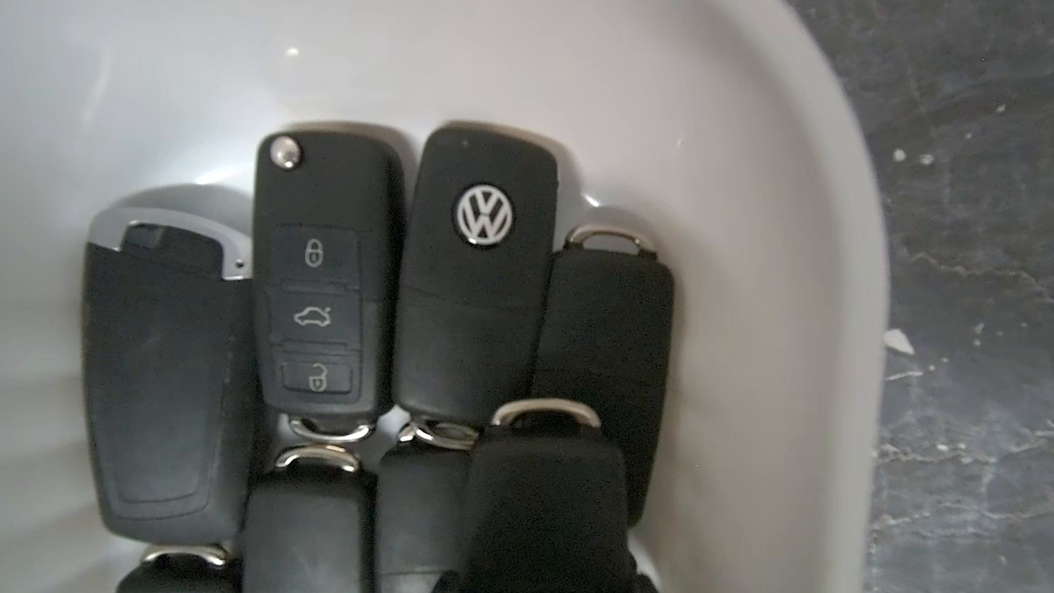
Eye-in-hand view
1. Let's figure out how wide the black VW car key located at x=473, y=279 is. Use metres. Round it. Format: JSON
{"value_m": 0.03}
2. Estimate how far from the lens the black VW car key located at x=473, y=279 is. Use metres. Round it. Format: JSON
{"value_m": 0.10}
